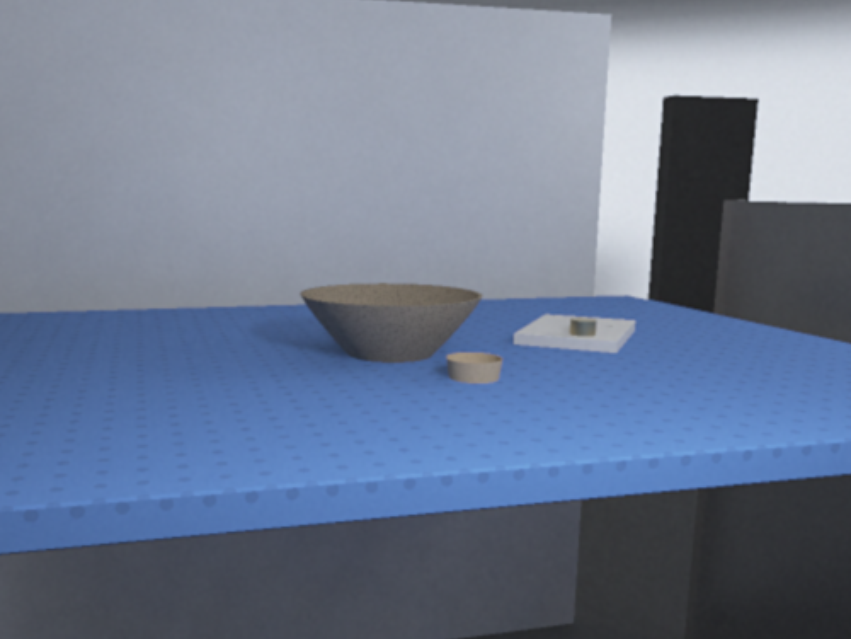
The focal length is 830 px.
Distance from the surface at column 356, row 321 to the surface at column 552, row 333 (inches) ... 11
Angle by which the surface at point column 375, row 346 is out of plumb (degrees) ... 41
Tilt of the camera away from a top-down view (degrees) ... 81
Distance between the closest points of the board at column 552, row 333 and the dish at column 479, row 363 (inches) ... 7
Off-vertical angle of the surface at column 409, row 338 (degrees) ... 39
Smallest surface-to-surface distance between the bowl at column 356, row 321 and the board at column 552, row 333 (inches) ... 3
